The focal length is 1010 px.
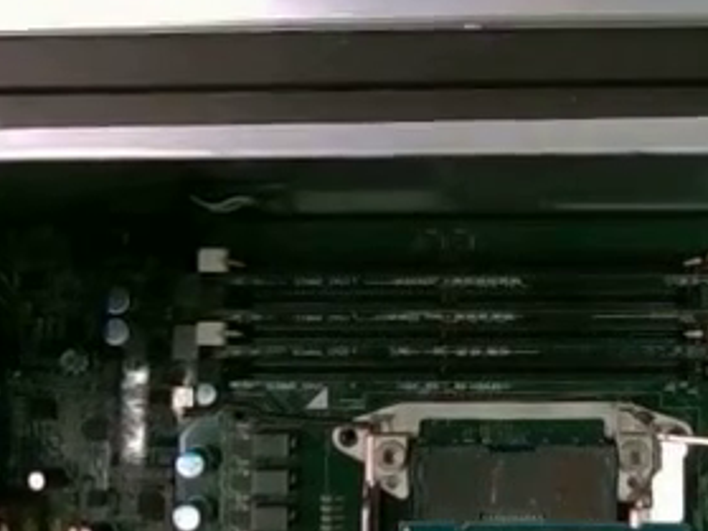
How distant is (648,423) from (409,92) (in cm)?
16.6

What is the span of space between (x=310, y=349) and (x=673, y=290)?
10.6cm

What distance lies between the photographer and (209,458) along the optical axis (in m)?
0.295

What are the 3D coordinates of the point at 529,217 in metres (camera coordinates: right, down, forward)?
(0.051, -0.014, 0.288)

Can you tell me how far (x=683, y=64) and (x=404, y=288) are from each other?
0.524ft

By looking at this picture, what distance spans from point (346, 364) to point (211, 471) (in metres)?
0.049

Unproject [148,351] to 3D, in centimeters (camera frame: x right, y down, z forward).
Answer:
(-5.9, 2.5, 30.3)

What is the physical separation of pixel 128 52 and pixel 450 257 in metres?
0.154

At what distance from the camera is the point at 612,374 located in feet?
0.920

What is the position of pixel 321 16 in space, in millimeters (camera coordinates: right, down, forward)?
(-10, -79, 324)

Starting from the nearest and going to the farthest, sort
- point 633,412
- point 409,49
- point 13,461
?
point 409,49
point 633,412
point 13,461

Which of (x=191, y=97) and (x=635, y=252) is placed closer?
(x=191, y=97)

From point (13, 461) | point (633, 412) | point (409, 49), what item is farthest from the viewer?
point (13, 461)

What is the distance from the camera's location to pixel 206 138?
0.492 feet

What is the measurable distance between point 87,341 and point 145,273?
0.087ft

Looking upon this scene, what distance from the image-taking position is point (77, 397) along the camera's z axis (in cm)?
30.6

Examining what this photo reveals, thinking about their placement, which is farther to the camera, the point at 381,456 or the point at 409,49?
the point at 381,456

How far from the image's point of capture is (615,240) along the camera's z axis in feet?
0.929

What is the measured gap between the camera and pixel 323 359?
0.294 metres

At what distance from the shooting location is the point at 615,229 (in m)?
0.284

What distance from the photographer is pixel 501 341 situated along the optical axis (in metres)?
0.286

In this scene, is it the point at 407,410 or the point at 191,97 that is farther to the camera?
the point at 407,410

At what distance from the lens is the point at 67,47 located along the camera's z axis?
153mm
